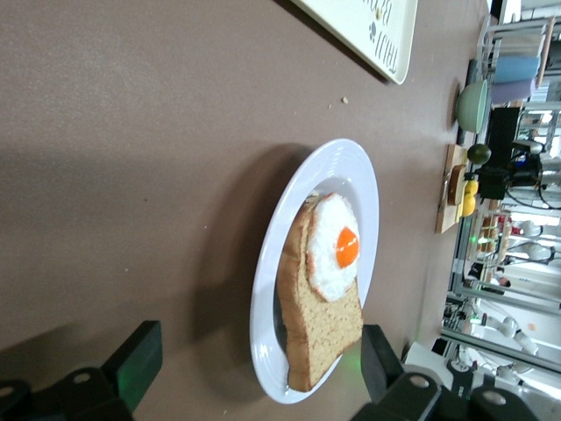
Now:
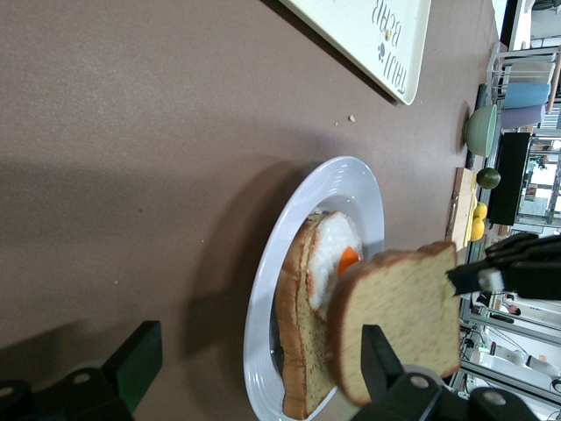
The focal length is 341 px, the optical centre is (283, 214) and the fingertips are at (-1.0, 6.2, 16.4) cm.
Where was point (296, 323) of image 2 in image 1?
[298, 302]
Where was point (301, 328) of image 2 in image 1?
[302, 306]
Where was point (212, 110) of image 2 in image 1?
[210, 98]
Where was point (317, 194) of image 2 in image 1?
[314, 177]
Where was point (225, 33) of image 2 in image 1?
[219, 20]
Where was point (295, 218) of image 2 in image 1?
[294, 203]
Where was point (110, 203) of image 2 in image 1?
[116, 195]
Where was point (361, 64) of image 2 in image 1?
[353, 45]
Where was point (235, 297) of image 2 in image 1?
[239, 282]
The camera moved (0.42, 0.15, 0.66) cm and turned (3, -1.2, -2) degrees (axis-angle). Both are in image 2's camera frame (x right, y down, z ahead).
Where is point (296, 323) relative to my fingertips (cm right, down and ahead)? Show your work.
In image 1: (298, 302)
Lens distortion: small
With the camera's turn undone = (298, 302) rotated by (-3, 1.2, 2) degrees = (302, 322)
Disparity in x = 302 - 296 = 6 px, too small to triangulate
Estimated depth ~ 24.3 cm
Right of the camera = (x - centre x) * depth / focal length = (296 - 283) * 24.3 / 341 = 0.9 cm
Down from the camera = (y - centre y) * depth / focal length = (323 - 214) * 24.3 / 341 = 7.8 cm
Offset = (right, down, depth) - fingertips = (0.9, 7.8, 24.3) - (-1.0, 6.2, 16.4) = (1.9, 1.6, 7.9) cm
Is that point where the fingertips would close? no
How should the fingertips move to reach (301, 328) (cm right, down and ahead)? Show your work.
In image 1: (302, 306)
Lens distortion: small
With the camera's turn undone = (302, 306) rotated by (-3, 1.2, 2) degrees = (306, 326)
Disparity in x = 306 - 301 = 5 px, too small to triangulate
Estimated depth ~ 24.5 cm
Right of the camera = (x - centre x) * depth / focal length = (301 - 283) * 24.5 / 341 = 1.3 cm
Down from the camera = (y - centre y) * depth / focal length = (328 - 214) * 24.5 / 341 = 8.2 cm
Offset = (right, down, depth) - fingertips = (1.3, 8.2, 24.5) - (-1.0, 6.2, 16.4) = (2.3, 2.0, 8.1) cm
Is that point where the fingertips would close? no
